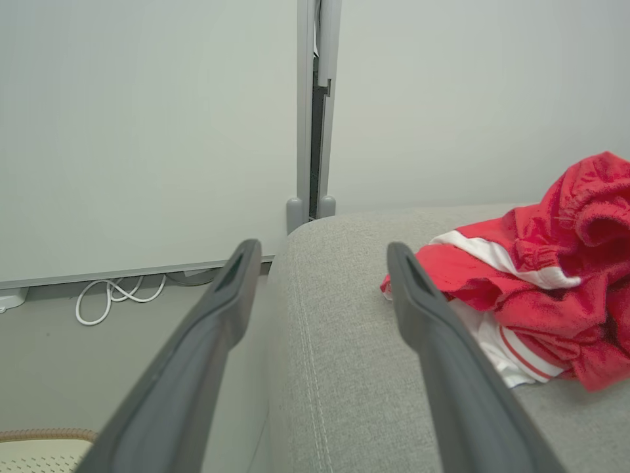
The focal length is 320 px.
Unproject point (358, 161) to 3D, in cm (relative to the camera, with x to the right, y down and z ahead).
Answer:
(10.0, -17.2, 73.1)

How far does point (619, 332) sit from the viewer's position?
18.4 cm

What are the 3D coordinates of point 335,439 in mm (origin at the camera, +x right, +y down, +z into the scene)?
(14, 143, 223)

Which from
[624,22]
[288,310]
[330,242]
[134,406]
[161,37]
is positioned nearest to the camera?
[134,406]

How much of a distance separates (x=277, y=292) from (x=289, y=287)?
2.9cm

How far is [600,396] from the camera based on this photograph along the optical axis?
0.709 ft

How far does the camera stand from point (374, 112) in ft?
2.203

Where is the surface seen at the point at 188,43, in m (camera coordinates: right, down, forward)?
(-0.218, -0.334, 0.549)

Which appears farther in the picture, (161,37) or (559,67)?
(559,67)

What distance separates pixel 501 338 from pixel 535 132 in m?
0.750

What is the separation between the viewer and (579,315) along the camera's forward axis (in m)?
0.184

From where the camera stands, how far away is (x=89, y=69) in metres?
0.541

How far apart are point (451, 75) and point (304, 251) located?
52.5 centimetres

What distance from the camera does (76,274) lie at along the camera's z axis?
74.7cm

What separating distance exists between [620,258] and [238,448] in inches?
22.38

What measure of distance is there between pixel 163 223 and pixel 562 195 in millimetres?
719

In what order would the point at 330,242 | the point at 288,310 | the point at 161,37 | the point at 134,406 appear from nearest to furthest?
1. the point at 134,406
2. the point at 288,310
3. the point at 330,242
4. the point at 161,37

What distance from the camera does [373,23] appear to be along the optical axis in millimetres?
578

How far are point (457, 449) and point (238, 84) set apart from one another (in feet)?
2.143

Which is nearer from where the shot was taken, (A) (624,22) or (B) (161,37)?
(B) (161,37)

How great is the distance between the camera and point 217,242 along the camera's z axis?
777 mm

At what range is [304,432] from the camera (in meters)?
0.242

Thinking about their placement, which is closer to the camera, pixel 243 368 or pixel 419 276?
pixel 419 276
